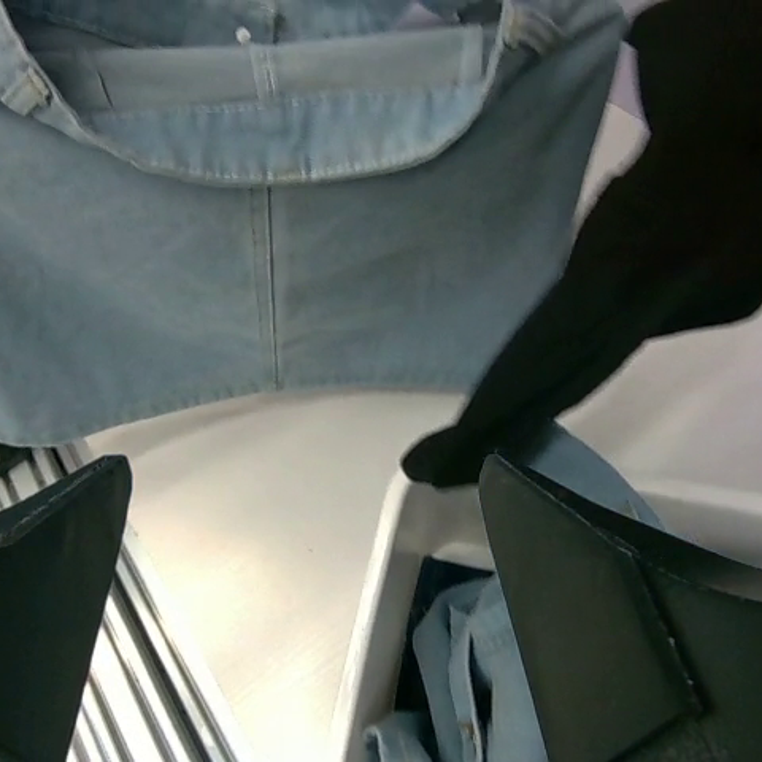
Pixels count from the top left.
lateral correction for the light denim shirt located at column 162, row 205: left
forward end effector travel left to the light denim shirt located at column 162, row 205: 23 cm
